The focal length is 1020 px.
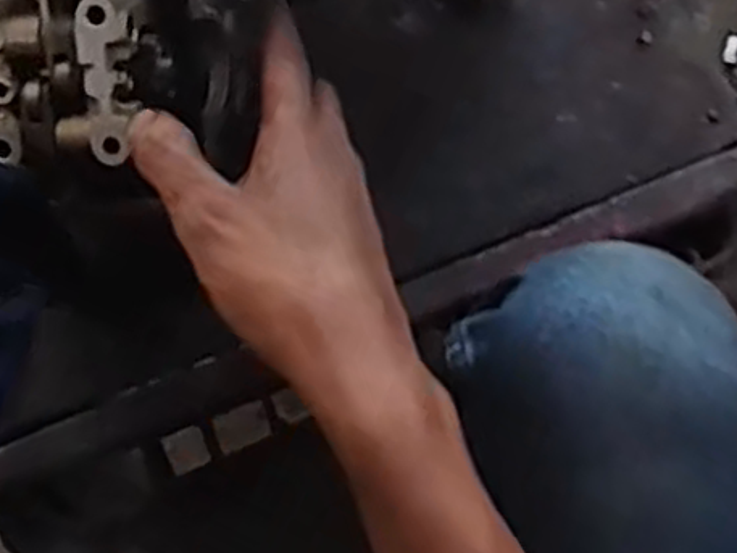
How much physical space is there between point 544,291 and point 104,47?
0.636 ft

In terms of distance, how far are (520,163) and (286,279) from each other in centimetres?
20.1

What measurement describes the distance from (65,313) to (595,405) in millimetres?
230

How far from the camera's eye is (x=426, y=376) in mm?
364

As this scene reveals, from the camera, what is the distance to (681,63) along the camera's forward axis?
0.54 metres

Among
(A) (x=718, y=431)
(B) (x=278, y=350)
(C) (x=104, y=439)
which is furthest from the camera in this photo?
(C) (x=104, y=439)

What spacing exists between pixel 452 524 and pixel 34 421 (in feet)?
0.69

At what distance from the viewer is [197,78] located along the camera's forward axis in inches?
16.81

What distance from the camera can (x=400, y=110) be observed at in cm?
50.8

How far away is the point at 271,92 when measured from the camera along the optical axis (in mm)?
391

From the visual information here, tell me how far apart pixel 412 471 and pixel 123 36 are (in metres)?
0.19

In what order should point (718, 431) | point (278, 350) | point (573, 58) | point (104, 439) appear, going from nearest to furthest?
point (278, 350)
point (718, 431)
point (104, 439)
point (573, 58)

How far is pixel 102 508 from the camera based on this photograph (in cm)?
48.3

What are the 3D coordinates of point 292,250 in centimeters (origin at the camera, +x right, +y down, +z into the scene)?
(-2.7, -0.9, 35.2)

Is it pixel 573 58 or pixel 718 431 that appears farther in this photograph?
pixel 573 58

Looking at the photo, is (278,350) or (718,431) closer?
(278,350)

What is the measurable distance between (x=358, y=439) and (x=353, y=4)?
0.27m

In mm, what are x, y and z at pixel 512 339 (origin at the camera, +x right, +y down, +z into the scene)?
(52, 23, 400)

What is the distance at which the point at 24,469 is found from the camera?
0.46 metres

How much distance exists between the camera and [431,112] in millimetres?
511

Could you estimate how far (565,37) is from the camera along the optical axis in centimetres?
53.2

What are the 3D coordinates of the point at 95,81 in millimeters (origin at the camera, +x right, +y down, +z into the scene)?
(-108, -77, 386)

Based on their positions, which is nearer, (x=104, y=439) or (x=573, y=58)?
(x=104, y=439)
